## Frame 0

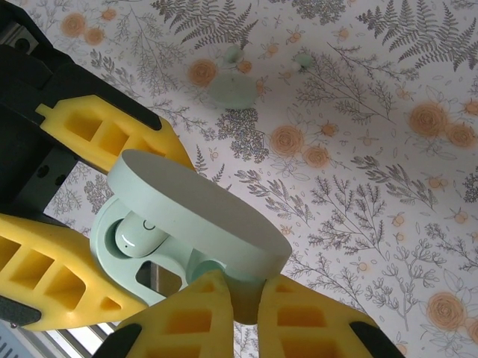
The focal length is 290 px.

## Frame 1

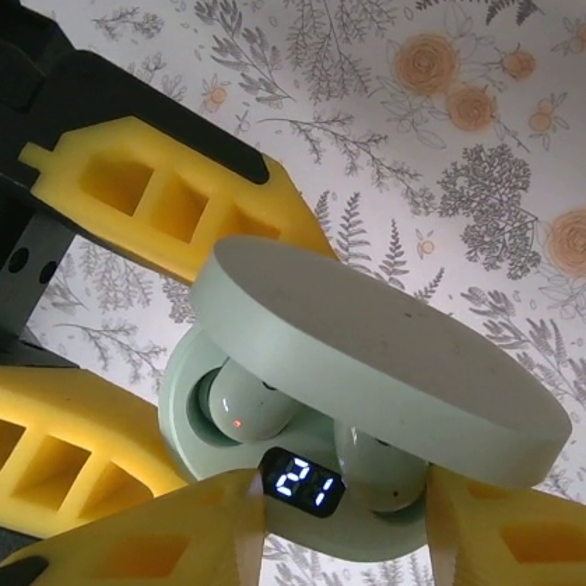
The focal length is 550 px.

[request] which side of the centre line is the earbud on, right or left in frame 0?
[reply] left
